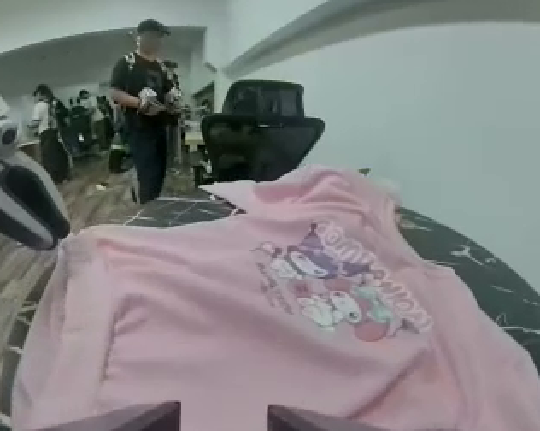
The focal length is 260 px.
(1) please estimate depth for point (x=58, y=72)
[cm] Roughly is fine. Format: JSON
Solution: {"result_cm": 347}
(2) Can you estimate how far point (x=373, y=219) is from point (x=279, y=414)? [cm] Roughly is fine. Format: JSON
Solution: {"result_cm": 34}
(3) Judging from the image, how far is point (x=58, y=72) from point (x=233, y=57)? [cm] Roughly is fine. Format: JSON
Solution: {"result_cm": 326}
